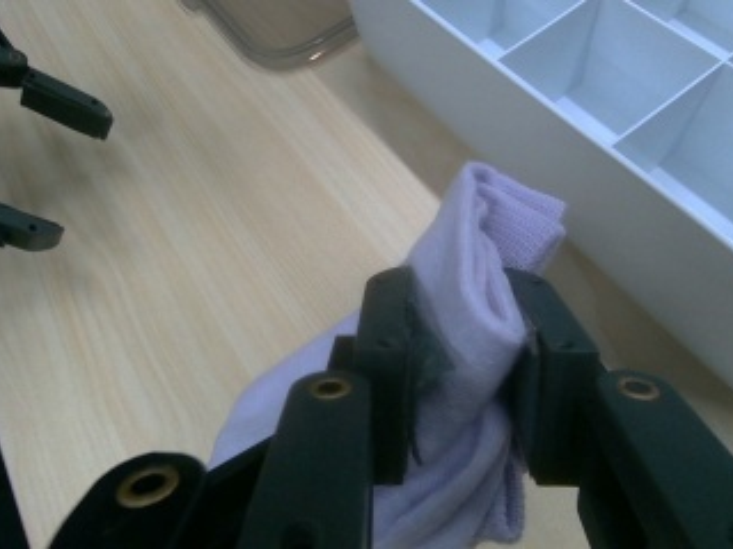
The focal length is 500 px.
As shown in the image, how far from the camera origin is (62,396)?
244 millimetres

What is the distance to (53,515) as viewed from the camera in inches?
8.71

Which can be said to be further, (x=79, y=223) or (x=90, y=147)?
(x=90, y=147)

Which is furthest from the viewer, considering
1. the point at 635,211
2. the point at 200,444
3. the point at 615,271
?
the point at 200,444

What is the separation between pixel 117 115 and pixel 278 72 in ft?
0.34

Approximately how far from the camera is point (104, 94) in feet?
1.07

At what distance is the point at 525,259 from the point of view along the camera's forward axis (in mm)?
101

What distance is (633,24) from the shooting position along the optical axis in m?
0.20

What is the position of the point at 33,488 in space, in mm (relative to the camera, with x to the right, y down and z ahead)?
(-144, 93, 228)

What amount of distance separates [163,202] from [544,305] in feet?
0.81

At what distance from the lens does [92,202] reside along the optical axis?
290 mm

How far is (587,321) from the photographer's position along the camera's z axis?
205 mm

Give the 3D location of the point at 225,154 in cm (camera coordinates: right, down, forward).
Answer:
(-7.8, -6.7, 28.6)

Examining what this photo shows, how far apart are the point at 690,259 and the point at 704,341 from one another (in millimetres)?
48

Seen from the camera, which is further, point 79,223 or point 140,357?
point 79,223

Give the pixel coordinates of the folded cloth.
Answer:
(482,298)

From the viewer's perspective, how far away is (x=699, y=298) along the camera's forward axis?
158 millimetres

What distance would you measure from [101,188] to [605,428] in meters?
0.30
